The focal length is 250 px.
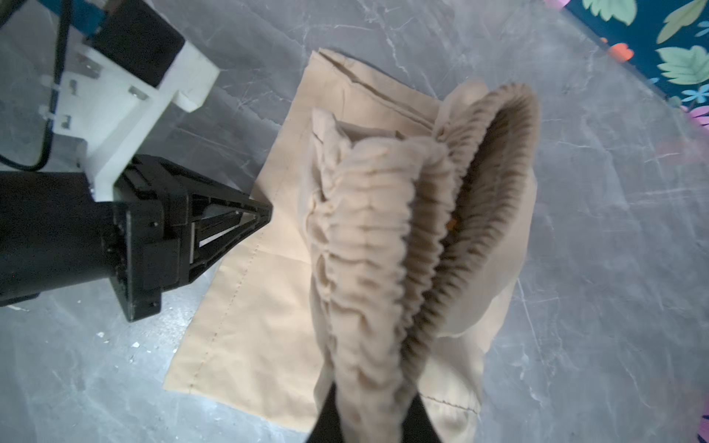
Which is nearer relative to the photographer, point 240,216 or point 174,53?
point 174,53

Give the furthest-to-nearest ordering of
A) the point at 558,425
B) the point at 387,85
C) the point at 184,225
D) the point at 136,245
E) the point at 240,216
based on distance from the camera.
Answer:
the point at 558,425 > the point at 387,85 > the point at 240,216 > the point at 184,225 > the point at 136,245

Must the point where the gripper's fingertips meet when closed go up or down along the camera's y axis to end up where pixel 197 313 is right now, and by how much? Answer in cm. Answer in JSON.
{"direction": "down", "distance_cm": 3.2}

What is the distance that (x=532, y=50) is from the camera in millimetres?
308

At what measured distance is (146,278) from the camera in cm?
12.9

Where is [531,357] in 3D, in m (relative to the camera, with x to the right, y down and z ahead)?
(0.187, 0.156, 0.288)

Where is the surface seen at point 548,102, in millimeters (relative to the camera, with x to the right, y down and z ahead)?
(222, -131, 310)

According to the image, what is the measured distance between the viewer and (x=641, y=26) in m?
0.323

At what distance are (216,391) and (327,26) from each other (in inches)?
13.55

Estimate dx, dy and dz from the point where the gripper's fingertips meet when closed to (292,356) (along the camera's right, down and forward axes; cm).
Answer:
(-7.2, 7.5, 13.7)

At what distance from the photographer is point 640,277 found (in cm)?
32.8

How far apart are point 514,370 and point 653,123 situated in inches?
14.78

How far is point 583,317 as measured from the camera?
30.6 centimetres

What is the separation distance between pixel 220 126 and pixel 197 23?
0.303 feet

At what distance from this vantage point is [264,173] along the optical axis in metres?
0.234

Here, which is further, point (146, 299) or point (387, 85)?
point (387, 85)

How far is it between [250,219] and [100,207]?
86mm

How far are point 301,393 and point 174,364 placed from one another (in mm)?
112

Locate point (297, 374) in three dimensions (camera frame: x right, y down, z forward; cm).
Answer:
(-6.8, 14.1, 23.1)

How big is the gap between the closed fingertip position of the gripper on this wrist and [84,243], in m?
0.145

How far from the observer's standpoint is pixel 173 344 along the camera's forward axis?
0.215 meters

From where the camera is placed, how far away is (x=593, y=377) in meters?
0.305

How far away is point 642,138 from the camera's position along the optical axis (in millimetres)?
340

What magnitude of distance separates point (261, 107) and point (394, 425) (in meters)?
0.256

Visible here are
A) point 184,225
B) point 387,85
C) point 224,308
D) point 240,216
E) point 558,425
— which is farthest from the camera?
point 558,425

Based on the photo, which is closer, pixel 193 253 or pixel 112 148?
pixel 112 148

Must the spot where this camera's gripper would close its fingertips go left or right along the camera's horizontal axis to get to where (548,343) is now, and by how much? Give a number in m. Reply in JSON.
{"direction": "right", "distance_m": 0.211}
